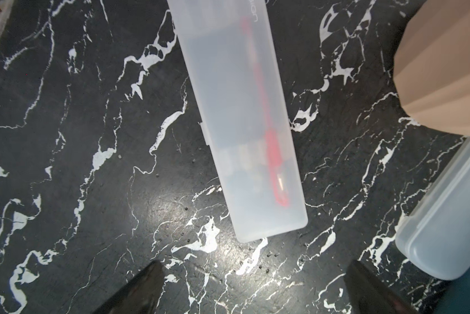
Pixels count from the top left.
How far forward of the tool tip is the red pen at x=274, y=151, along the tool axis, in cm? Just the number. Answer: 8.1
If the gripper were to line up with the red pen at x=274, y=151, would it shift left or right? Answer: right
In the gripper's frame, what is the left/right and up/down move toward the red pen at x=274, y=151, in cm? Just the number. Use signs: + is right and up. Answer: (1.5, 2.6)
